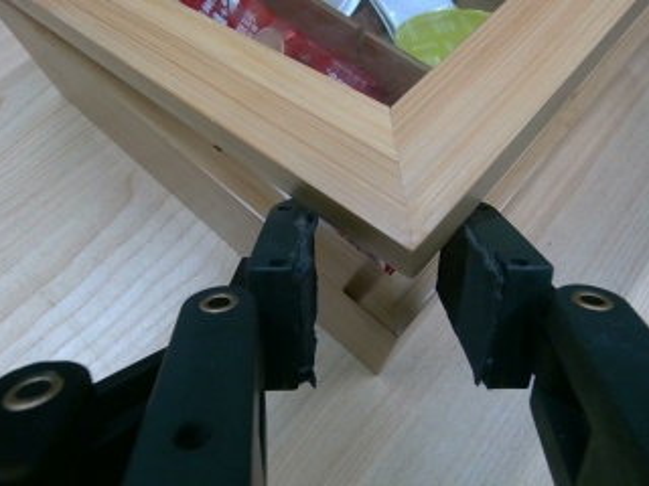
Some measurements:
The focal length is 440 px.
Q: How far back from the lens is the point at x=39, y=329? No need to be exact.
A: 195 millimeters
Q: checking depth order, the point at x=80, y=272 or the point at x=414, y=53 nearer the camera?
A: The point at x=414, y=53
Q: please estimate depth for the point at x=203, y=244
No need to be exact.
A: 208 millimeters
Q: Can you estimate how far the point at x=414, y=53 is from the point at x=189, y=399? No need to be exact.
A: 145 millimeters
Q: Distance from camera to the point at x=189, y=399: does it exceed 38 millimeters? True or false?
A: True
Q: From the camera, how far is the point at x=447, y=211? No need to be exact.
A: 85 millimeters
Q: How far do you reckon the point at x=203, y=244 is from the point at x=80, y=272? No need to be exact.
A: 56 millimeters
